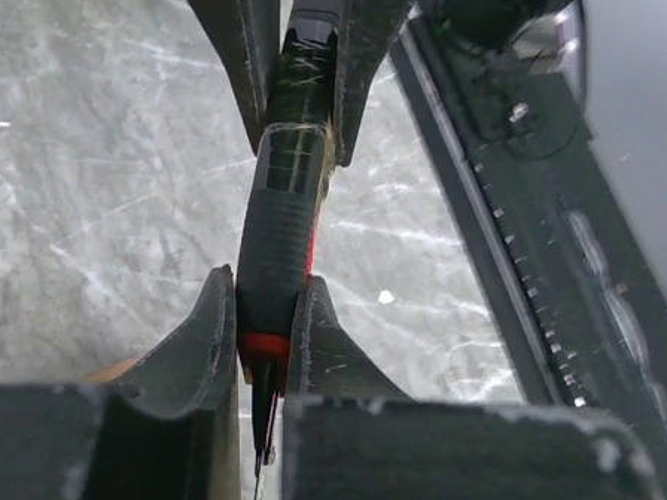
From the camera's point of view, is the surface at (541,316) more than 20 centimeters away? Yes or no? Yes.
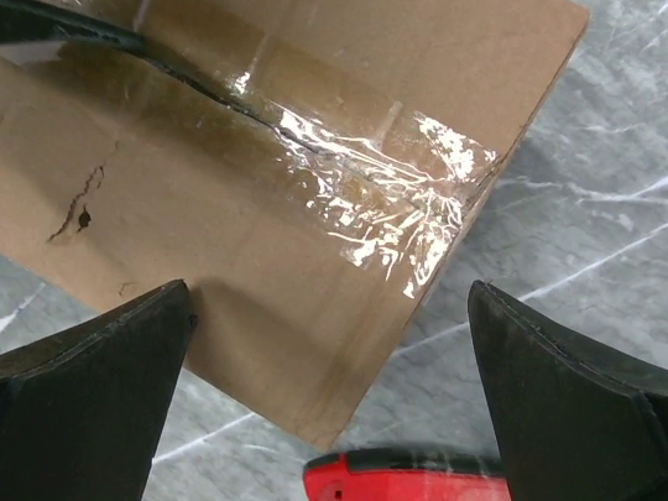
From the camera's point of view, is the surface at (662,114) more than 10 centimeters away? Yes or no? Yes.
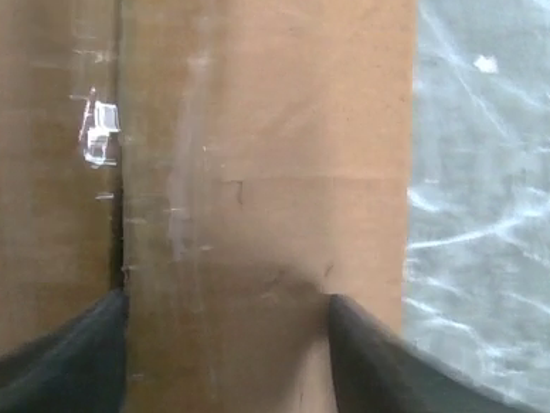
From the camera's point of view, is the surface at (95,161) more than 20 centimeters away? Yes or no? No.
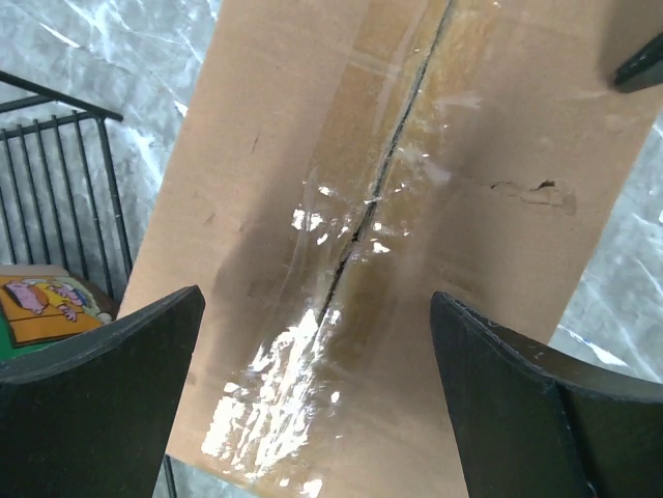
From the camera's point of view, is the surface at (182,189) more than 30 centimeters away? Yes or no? No.
